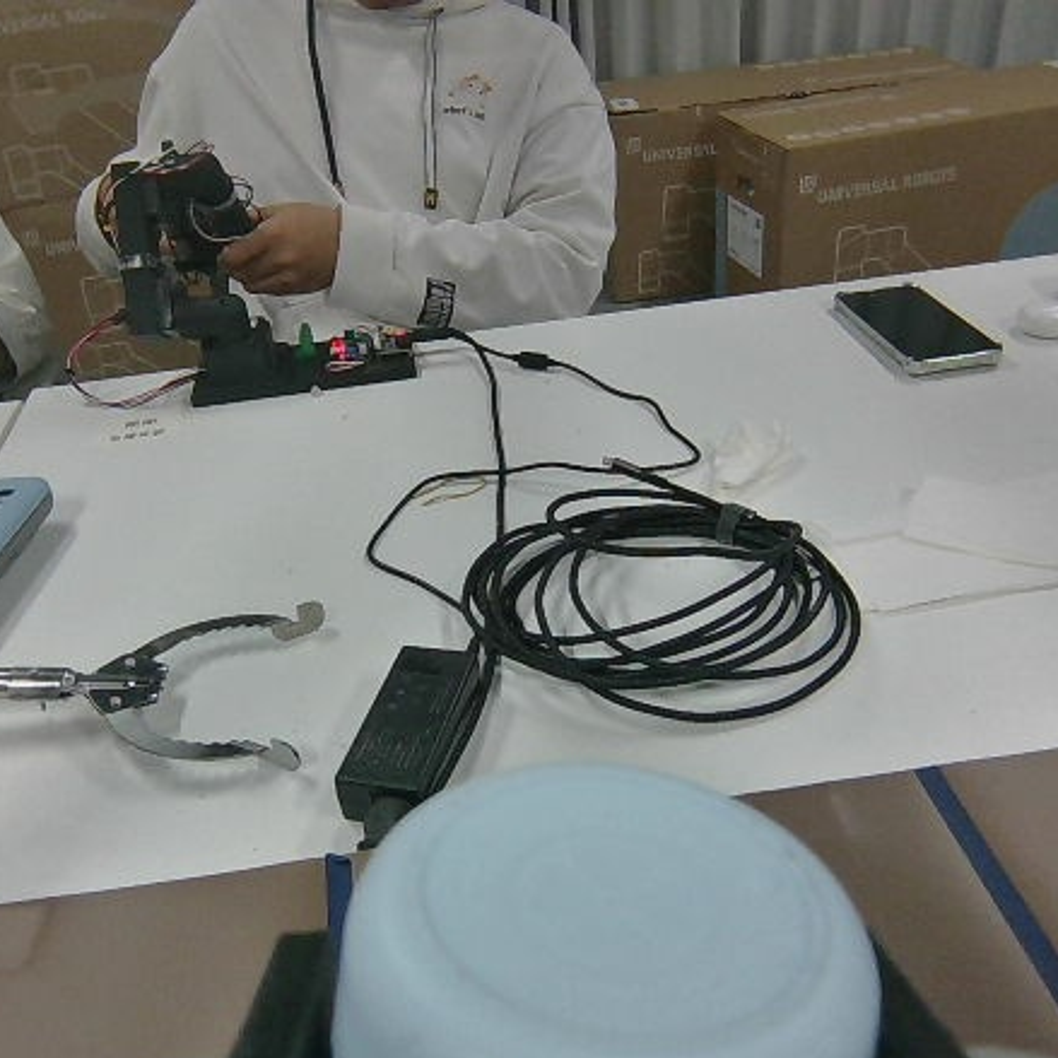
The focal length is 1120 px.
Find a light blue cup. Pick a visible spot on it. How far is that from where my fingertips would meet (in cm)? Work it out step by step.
Where the fingertips would meet: at (571, 981), depth ≈ 16.0 cm
Light blue cup: at (598, 962), depth ≈ 11.2 cm
Ahead = object depth − fingertip depth = 11.2 − 16.0 = -4.8 cm
Right of the fingertips ≈ -0.1 cm
Down from the fingertips ≈ -1.9 cm
Total distance = √(ahead² + right² + down²) = √((-4.8)² + (-0.1)² + (-1.9)²) = 5.2 cm
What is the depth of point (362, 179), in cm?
119.6
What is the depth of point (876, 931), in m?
0.390
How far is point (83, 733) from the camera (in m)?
0.632
